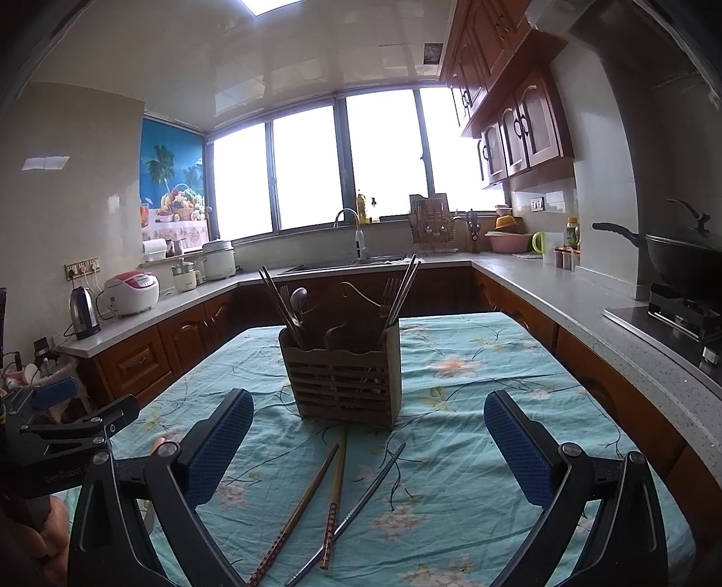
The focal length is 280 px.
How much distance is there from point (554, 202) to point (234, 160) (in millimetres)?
2576

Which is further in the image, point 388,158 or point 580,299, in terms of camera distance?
point 388,158

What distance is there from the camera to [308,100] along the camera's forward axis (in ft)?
6.094

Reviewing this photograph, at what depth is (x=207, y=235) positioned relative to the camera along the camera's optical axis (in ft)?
7.239

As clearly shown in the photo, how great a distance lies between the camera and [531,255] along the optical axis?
139.3 cm

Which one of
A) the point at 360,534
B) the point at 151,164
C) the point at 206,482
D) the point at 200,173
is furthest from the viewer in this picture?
the point at 200,173

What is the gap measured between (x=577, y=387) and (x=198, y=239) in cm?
263.0

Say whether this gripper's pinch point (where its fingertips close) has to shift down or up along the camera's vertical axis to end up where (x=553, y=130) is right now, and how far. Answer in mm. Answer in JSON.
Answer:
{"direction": "up", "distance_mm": 709}

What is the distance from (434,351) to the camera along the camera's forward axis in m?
0.544

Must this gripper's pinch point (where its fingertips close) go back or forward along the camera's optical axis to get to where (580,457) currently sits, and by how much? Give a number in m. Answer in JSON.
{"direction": "back", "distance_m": 0.075}

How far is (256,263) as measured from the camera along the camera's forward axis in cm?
219.4

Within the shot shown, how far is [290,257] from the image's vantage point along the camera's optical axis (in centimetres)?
214.2

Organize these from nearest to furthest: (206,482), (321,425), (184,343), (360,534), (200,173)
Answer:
(206,482)
(360,534)
(321,425)
(184,343)
(200,173)

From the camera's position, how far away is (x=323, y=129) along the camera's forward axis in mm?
1965

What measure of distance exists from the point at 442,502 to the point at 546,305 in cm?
56.0

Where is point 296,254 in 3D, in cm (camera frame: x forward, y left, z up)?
(213.1, 55.5, 43.2)

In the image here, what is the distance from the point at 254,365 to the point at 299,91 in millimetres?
2267

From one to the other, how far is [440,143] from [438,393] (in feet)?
7.011

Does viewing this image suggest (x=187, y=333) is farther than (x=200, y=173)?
No

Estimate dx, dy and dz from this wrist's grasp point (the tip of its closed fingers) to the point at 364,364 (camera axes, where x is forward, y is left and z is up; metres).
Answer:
(0.194, 0.004, -0.028)

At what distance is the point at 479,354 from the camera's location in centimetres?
50.6

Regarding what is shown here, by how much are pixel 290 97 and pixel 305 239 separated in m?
1.315

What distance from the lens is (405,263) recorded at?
148.9 centimetres

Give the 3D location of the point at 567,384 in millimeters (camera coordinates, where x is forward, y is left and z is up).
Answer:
(348, -321, -121)

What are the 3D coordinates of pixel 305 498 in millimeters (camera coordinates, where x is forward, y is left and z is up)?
(233, 63, -194)

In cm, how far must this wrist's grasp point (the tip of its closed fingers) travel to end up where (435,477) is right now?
20.1

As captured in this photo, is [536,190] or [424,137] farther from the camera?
[424,137]
